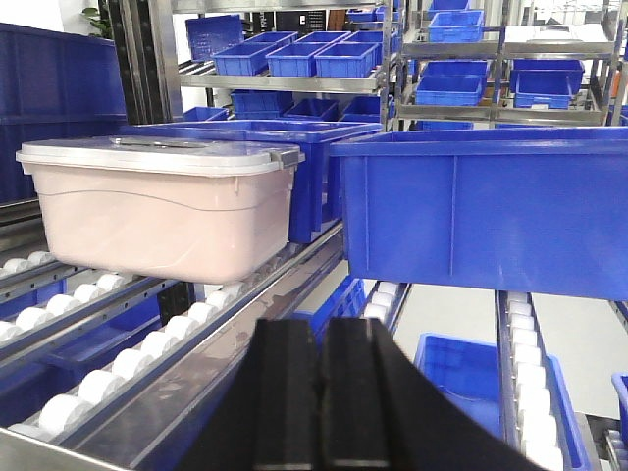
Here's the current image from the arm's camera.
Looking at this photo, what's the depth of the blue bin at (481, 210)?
The blue bin at (481, 210) sits about 54.0 cm away.
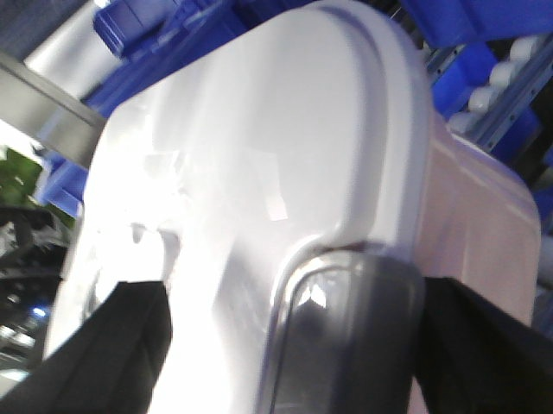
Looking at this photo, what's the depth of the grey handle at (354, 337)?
The grey handle at (354, 337) sits about 9.3 cm away.
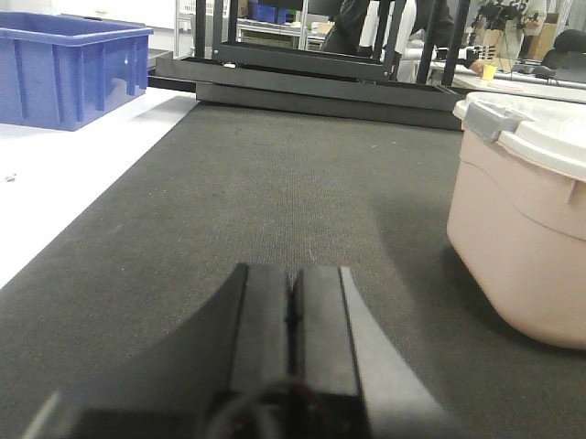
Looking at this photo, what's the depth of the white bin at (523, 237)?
The white bin at (523, 237) sits about 32.6 cm away.
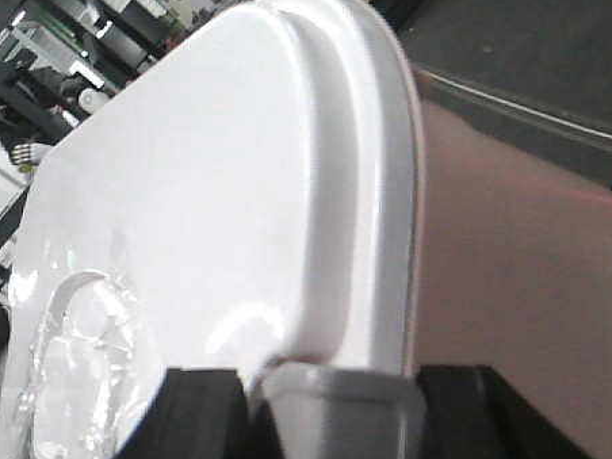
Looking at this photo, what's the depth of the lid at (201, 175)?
The lid at (201, 175) sits about 16.5 cm away.
